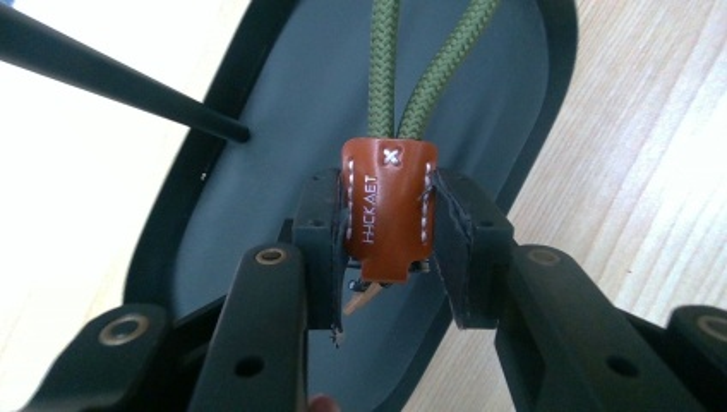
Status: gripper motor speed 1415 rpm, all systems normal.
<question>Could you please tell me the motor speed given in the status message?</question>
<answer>1415 rpm</answer>
<question>Is the distance from the camera to pixel (252,134) greater than the distance to pixel (388,241)?</question>
<answer>yes</answer>
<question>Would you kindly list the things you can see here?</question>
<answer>I can see a brown leather piece with white stitching, a green cord, a dark tray with an upright rod, black gripper jaws and a light wood-grain surface.</answer>
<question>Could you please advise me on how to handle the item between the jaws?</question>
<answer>Grip the leather part firmly by its stitched sides without crushing it, and keep the loose cord from snagging on the rod.</answer>
<question>does the dark oval tray at (258,198) sit further than 10 centimetres away from the lens</question>
<answer>yes</answer>
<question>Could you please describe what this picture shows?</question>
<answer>A gripper is holding a brown leather piece attached to a green braided cord above a dark tray on a light wood-grain surface.</answer>
<question>Which is nearest the camera out of pixel (134,206) and pixel (576,100)?</question>
<answer>pixel (576,100)</answer>
